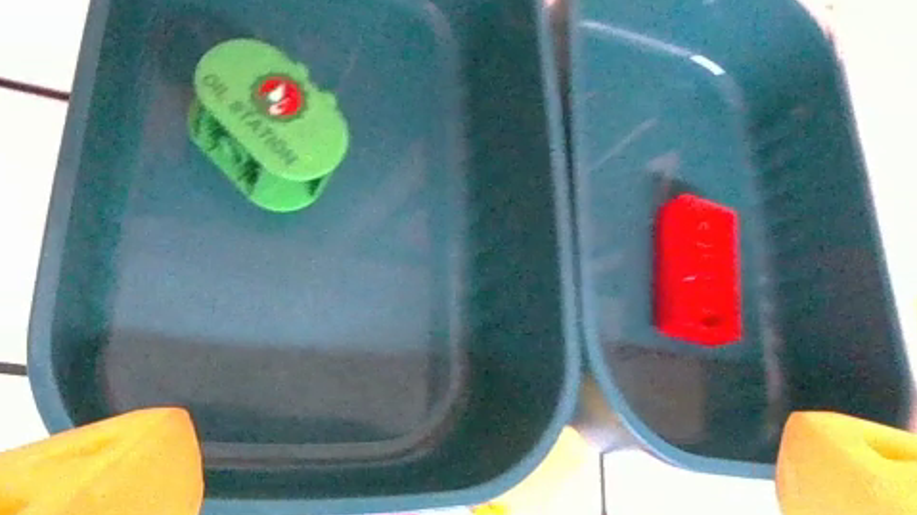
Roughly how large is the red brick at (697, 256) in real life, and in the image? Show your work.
Physical span ≈ 6.9 cm
Edges: (697, 196), (697, 343)
Span in the image = 343 − 196 = 147 px
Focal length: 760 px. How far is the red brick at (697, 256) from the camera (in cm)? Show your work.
Distance = focal length × physical span / span in the image = 760 × 6.9 / 147 = 35.7 cm
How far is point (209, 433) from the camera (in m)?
0.256
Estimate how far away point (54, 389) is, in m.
0.188
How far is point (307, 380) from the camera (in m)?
0.276
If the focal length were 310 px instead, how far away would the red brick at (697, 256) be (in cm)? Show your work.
Distance = focal length × physical span / span in the image = 310 × 6.9 / 147 = 14.6 cm
